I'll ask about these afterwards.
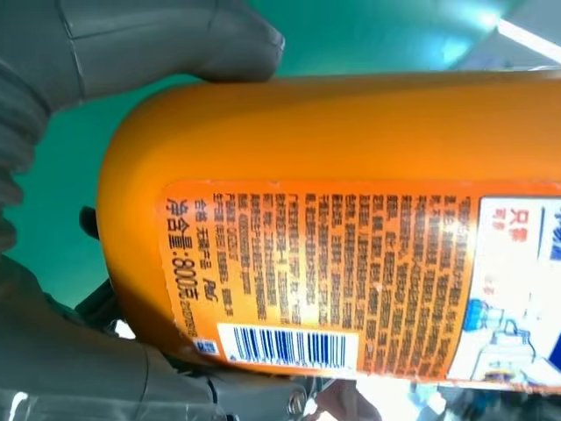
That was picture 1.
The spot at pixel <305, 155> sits 0.080 meters from the camera.
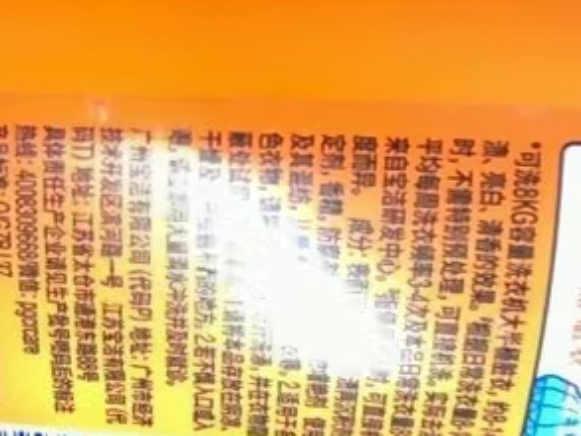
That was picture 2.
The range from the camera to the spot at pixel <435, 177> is 0.083 meters.
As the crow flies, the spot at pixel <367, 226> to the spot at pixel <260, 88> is 0.016 meters.
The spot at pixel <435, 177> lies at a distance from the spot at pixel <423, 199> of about 0.002 meters.
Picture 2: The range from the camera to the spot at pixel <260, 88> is 0.080 meters.
